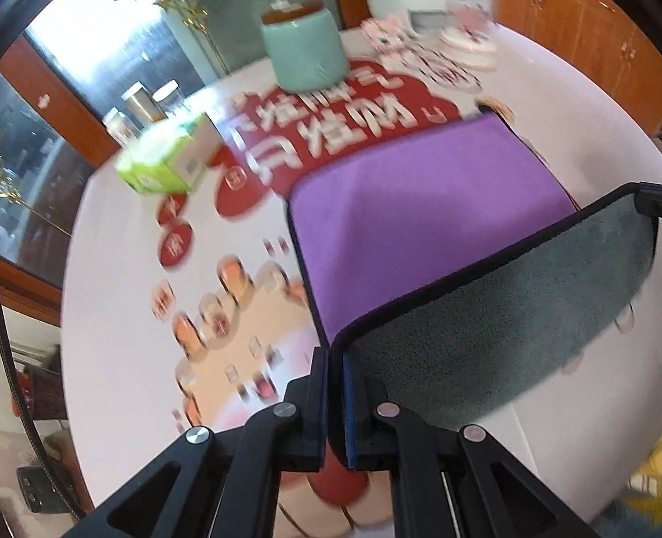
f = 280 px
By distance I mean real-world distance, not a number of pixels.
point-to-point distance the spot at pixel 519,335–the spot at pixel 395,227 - 5.4 in
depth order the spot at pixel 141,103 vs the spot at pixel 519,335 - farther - The spot at pixel 141,103
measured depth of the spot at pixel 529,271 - 7.3 in
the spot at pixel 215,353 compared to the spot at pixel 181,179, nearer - The spot at pixel 215,353
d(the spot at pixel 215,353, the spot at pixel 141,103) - 19.8 in
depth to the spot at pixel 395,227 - 9.2 in
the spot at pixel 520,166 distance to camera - 9.3 in
